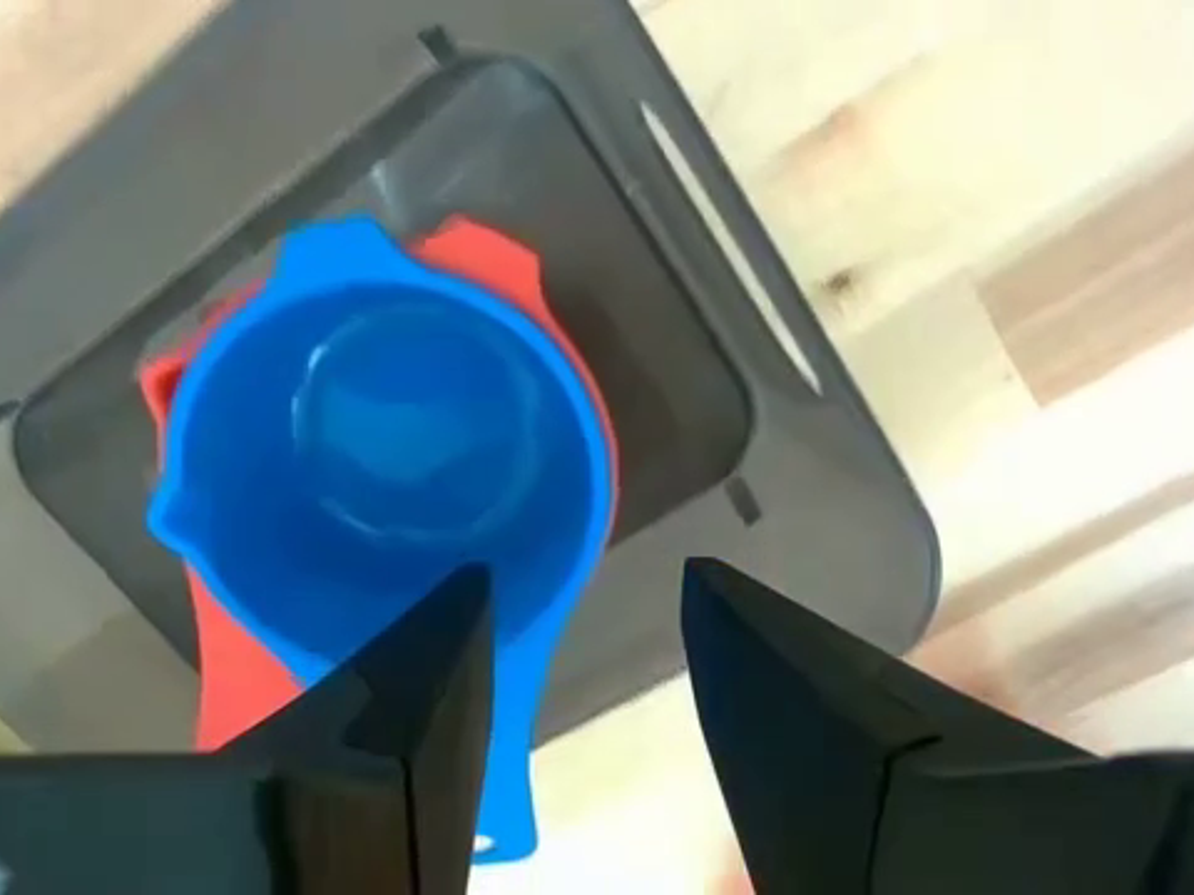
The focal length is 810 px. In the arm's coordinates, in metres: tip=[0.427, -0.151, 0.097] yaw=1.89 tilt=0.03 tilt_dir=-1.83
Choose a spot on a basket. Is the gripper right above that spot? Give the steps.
Basket: pixel (802, 473)
Where the gripper would land: (564, 403)
Gap right in the image ≈ 0.062 m
Gap up in the image ≈ -0.017 m
Image right, in the arm's axes = (cos(yaw), sin(yaw)) = (cos(1.89), sin(1.89)) = (-0.314, 0.949)
Image up, in the arm's axes = (-sin(yaw), cos(yaw)) = (-0.949, -0.314)
Move = gap right × image right + gap up × image up = 0.062 × (-0.314, 0.949) + (-0.017) × (-0.949, -0.314) = (-0.003, 0.064) m
Goal = tip + move = (0.427, -0.151) + (-0.003, 0.064) = (0.424, -0.087) m
Distance to move = √((-0.003)² + 0.064²) = 0.064 m
Lined up (within 0.02 m)? 0.064 ≥ 0.02, so no
